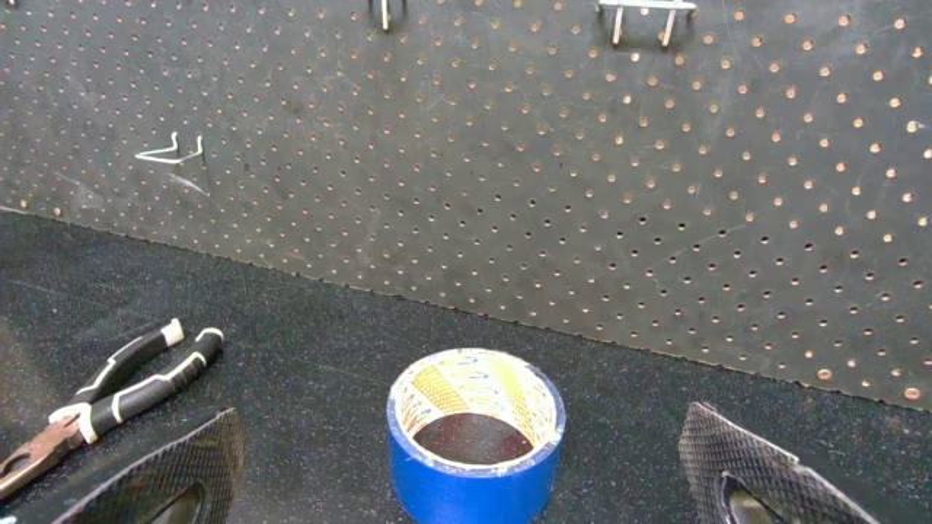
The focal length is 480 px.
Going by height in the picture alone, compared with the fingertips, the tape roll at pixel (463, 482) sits lower.
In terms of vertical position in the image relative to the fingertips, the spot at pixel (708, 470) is further down.
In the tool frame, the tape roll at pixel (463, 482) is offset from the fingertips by 0.1 inches to the left, 4.3 inches down and 2.6 inches forward.
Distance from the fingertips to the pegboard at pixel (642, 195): 10.5 inches.
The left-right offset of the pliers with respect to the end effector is 8.6 inches to the left.
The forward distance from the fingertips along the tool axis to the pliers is 5.1 inches.
